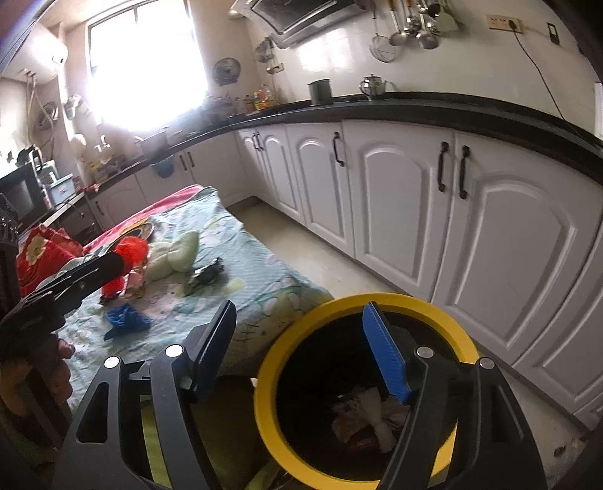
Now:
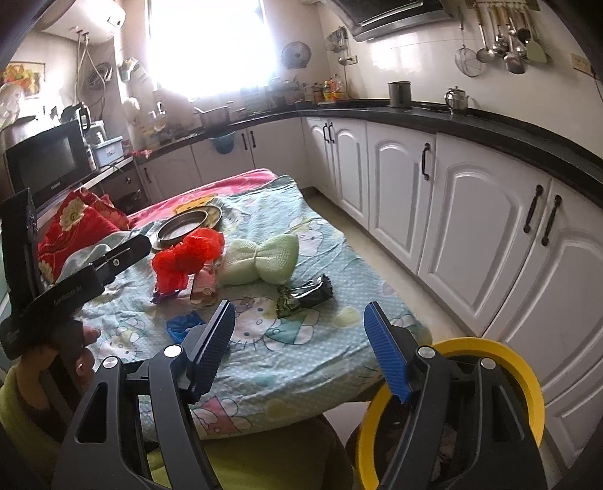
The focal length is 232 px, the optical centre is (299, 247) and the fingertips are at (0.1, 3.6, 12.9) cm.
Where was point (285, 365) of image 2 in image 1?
[185, 329]
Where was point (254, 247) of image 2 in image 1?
[167, 246]
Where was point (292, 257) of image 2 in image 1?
[192, 247]
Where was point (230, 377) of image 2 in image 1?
[147, 343]
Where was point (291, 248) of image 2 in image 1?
[192, 240]
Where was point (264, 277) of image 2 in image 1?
[175, 268]
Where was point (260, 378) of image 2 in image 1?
[166, 340]
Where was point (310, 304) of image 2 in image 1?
[205, 281]
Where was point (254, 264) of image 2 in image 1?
[167, 258]
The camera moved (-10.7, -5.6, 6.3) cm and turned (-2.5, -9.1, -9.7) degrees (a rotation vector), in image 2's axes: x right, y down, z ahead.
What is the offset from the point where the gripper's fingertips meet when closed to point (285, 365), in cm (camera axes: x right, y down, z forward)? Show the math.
In image 1: (185, 329)
Lens distortion: significant, but it mostly cancels in the depth
Without the rotation = (185, 329) rotated by (2.5, 9.1, 9.7) degrees = (219, 297)
Parallax in y = 297 − 365 = -68 px
Pixels from centre = 297 − 247 = 50 px
Depth = (focal length × move down − pixels from centre × move ahead) / parallax = (232 × (-5.6) − 50 × 6.3) / (-68) = (-1299.2 − 315) / (-68) = -1614.2 / (-68) = 23.7 cm
Right of the camera ≈ -1.7 cm
Down from the camera ≈ 13.3 cm
From the fingertips = (right, down, depth) − fingertips = (-1.7, 13.3, 23.7) − (0.1, 3.6, 12.9) = (-1.8, 9.7, 10.8) cm
Would closing now pinch that exact spot? no
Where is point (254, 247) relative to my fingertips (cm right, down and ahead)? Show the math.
In image 1: (167, 246)
Lens distortion: too large to triangulate
Depth by eye ≈ 34.9 cm
Right of the camera ≈ -7.0 cm
Down from the camera ≈ 0.0 cm
From the fingertips = (right, down, depth) − fingertips = (-7.0, 0.0, 34.9) − (0.1, 3.6, 12.9) = (-7.1, -3.6, 22.0) cm
Would closing now pinch that exact spot? no
